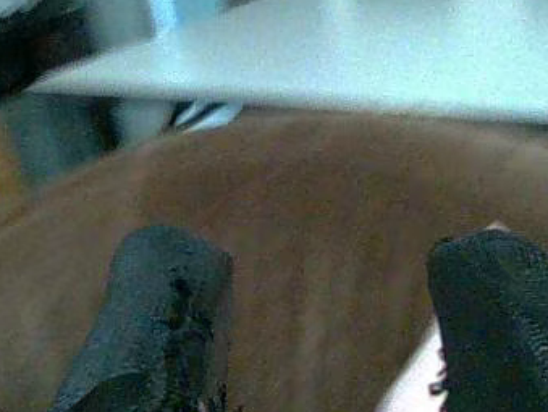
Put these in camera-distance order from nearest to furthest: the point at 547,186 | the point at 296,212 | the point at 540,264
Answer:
the point at 540,264, the point at 547,186, the point at 296,212

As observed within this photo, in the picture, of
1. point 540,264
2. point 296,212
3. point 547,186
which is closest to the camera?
point 540,264

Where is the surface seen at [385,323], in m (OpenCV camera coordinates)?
(0.082, 0.086, 0.483)

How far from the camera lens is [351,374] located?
50.1cm

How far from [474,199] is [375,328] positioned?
0.391 ft

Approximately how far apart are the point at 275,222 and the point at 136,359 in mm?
487

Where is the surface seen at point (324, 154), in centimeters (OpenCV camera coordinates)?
(4.2, -4.3, 55.0)

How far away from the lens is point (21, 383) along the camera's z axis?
617 millimetres

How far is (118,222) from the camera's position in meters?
0.627

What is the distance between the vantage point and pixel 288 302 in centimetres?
53.8

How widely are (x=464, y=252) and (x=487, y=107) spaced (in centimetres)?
50.6

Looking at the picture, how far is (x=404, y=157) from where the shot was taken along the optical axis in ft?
1.669

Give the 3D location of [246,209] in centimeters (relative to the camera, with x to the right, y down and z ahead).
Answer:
(-2.3, 0.3, 57.0)

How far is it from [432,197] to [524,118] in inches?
4.87

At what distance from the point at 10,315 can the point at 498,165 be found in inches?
17.77

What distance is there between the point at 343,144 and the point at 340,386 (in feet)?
0.638

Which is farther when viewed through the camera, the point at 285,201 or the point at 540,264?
the point at 285,201

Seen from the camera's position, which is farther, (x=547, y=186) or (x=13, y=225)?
(x=13, y=225)

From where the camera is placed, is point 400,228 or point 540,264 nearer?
point 540,264

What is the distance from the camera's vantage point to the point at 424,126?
1.746ft

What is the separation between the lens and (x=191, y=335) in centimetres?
7.1

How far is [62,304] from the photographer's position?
0.621 metres

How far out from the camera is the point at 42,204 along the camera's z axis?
65.4 cm
